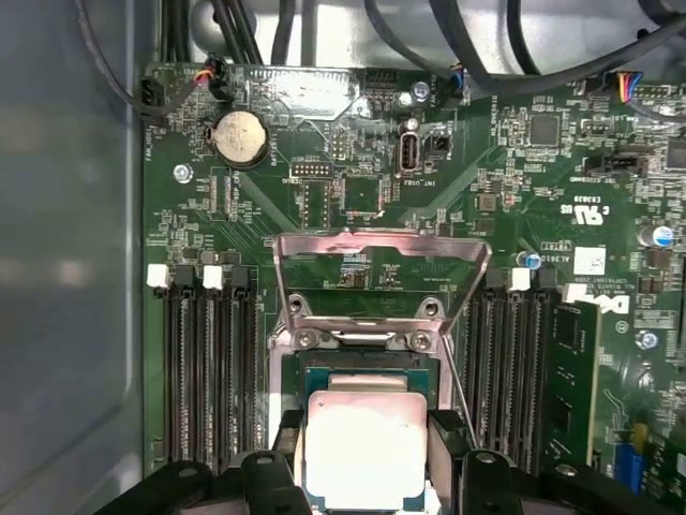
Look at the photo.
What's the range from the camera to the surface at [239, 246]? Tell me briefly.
175 millimeters.

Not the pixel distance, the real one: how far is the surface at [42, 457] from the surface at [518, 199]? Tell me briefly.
~188 millimeters

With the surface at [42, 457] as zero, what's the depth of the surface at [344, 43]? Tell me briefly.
It's 65 millimeters farther away.

